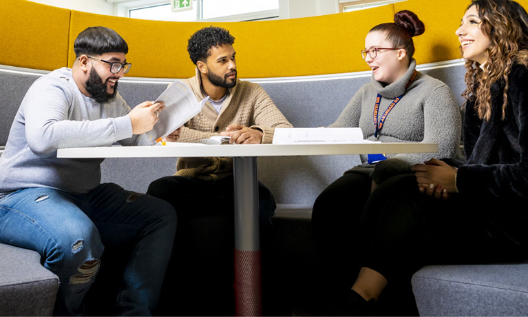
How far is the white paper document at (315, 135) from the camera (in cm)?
89.5
